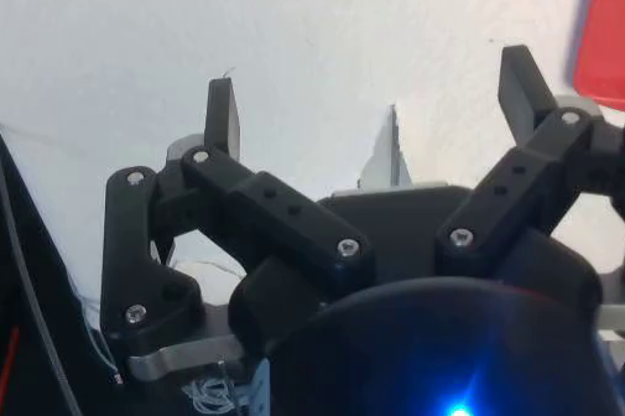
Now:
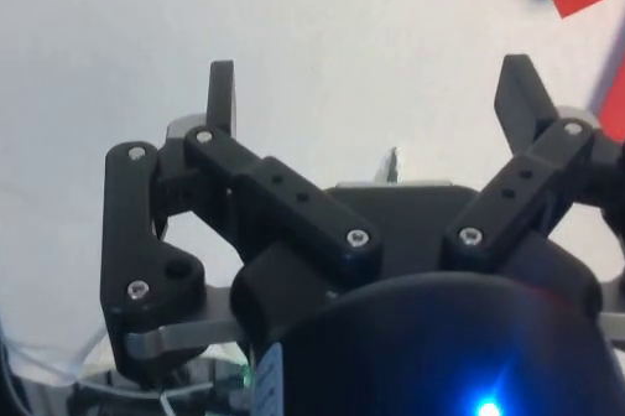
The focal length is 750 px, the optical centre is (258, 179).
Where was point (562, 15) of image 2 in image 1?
out of view
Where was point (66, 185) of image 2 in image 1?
[111, 159]
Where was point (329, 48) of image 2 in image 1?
[319, 21]
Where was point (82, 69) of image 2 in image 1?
[110, 59]
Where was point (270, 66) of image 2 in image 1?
[270, 41]
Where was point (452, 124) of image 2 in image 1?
[443, 79]
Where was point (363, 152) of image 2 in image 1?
[365, 111]
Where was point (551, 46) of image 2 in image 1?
[522, 0]
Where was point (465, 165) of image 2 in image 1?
[462, 115]
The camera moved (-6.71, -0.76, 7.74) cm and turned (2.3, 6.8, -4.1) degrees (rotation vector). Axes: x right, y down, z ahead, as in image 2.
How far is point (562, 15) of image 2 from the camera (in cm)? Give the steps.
Same point in image 1: out of view, so can't triangulate
Depth ~ 50.0 cm
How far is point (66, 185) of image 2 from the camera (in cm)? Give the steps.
Same point in image 1: (111, 159)
Lens distortion: small
Corrected for the turn = (111, 159) rotated by (-2.3, -6.8, 4.1) degrees = (17, 175)
Shift in x = 17 - 66 = -49 px
Pixels from centre = 17 - 258 = -241 px
Depth = (focal length * move right - pixels from centre * move ahead) / shift = (750 * (-6.71) - (-241) * 7.74) / (-49) = (-5032.5 - (-1865.34)) / (-49) = -3167.16 / (-49) = 64.6 cm
